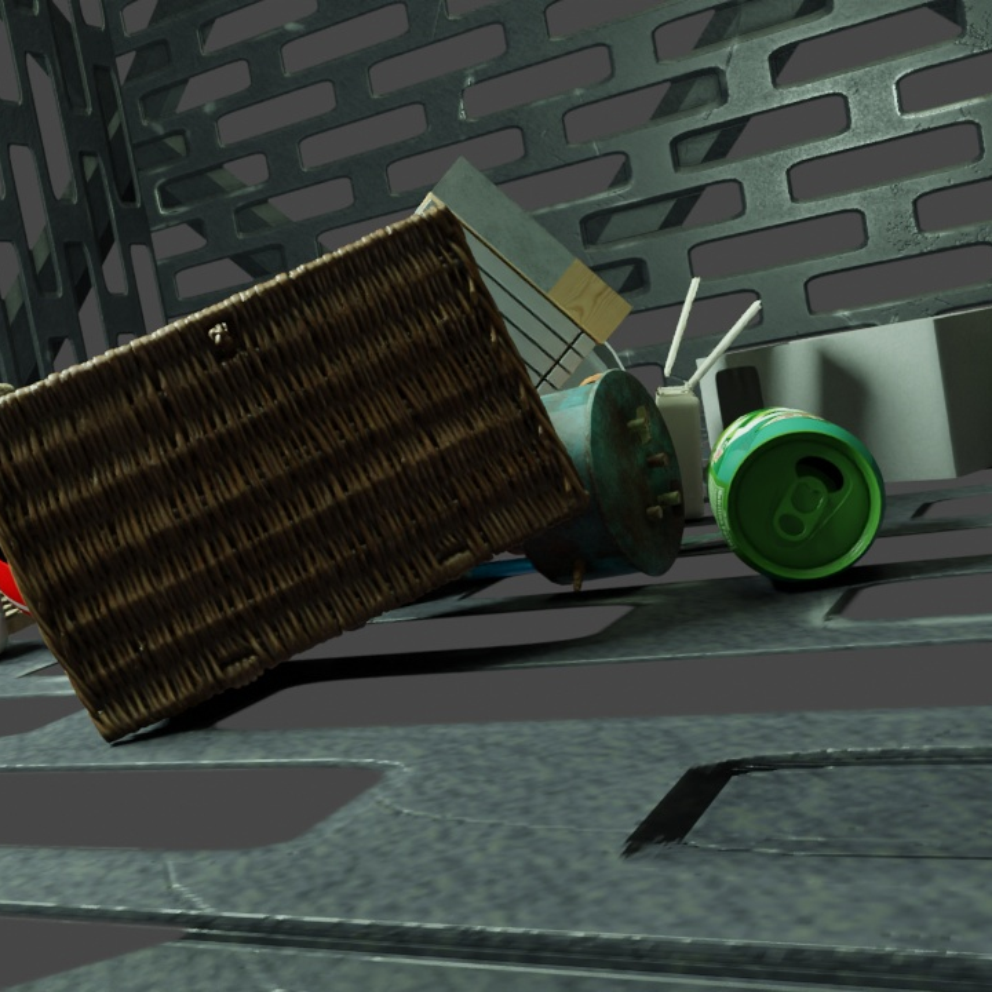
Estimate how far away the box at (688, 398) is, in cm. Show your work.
Opposite edges: (756, 299), (700, 519)
Actual size ≈ 17.6 cm
Size in the image = √((756 - 700)² + (519 - 299)²) = 227 px
Focal length ≈ 1260 px
Depth = focal length · actual size / size in the image = 1260 · 17.6 / 227 = 97.7 cm
